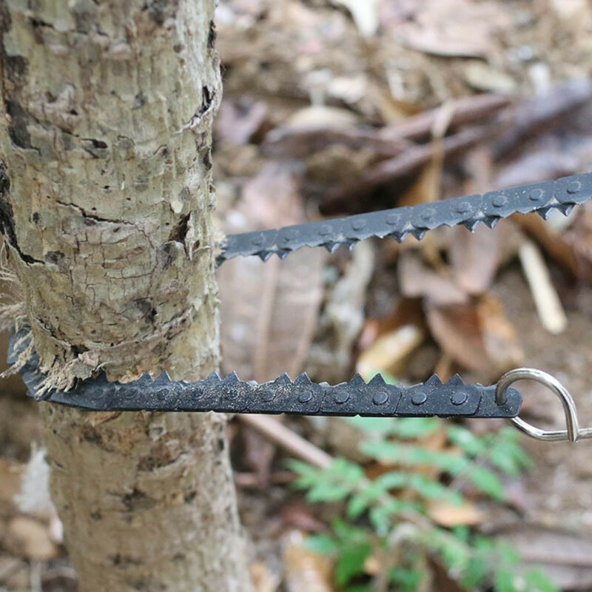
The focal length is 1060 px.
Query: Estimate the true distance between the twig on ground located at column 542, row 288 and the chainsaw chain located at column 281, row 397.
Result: About 27.8 cm.
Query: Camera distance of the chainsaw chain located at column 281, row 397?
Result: About 26.3 cm.
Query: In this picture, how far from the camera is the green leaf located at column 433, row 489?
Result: About 41.0 cm.
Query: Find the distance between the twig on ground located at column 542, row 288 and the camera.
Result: About 51.1 cm.
